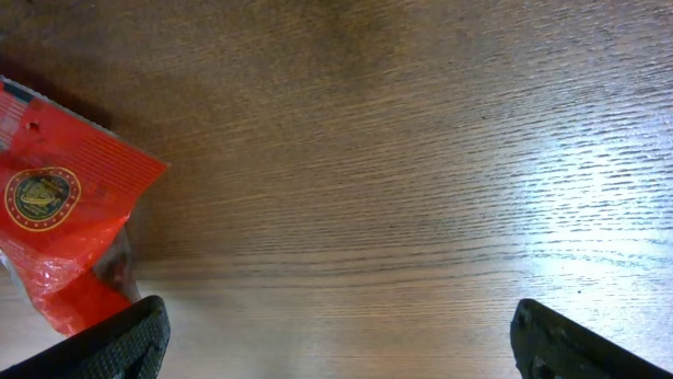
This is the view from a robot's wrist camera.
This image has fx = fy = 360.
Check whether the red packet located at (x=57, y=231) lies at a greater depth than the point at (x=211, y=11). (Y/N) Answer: Y
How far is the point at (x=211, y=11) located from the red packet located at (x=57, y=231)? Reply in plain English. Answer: In the real scene, the point at (x=211, y=11) and the red packet located at (x=57, y=231) are separated by 0.121 metres, point to point.
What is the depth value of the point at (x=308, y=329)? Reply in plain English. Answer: The distance from the camera to the point at (x=308, y=329) is 0.236 metres.
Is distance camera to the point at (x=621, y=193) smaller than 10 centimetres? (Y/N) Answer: N
